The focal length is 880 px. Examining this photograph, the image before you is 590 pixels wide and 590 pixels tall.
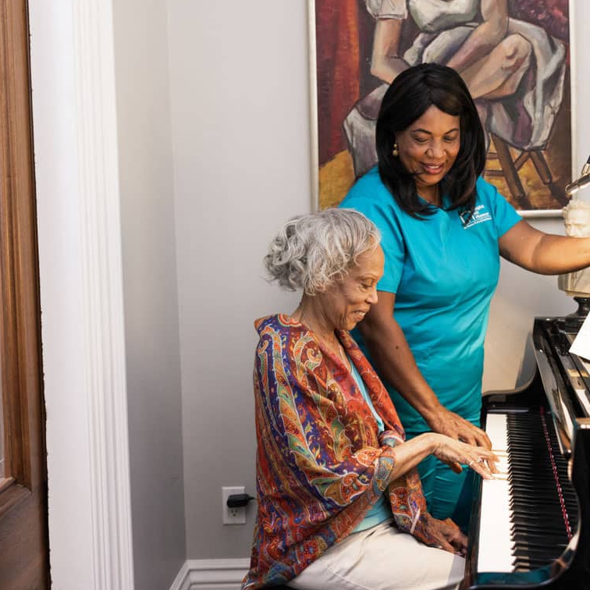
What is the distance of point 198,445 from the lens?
3.06 meters

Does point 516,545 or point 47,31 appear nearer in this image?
point 516,545

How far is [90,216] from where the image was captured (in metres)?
2.01

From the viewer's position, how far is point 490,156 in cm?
284

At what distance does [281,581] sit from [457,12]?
184 cm

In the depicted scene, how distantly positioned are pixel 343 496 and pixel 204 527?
137 cm

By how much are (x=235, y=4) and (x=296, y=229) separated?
1218mm

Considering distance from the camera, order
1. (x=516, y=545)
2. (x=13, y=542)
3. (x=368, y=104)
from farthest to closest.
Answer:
(x=368, y=104) > (x=13, y=542) > (x=516, y=545)

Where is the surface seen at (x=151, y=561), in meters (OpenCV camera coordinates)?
(-0.41, 0.76, 2.56)

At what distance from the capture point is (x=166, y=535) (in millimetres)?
2776

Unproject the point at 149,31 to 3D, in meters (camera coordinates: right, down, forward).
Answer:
(-0.44, -0.79, 2.63)

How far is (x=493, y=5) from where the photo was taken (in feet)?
9.13

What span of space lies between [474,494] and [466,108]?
1.06 m

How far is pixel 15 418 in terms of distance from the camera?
1.87 meters

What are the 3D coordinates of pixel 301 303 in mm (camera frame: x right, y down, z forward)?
(15, 20, 2017)

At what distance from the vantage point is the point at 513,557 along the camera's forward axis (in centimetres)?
148

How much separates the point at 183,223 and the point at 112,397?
38.2 inches

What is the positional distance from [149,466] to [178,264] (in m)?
0.73

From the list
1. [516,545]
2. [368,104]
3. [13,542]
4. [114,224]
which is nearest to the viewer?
[516,545]

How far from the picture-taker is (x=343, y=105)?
287 centimetres

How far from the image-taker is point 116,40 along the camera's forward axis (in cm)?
224

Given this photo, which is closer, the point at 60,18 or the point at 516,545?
the point at 516,545

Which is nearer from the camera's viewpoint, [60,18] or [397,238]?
[60,18]
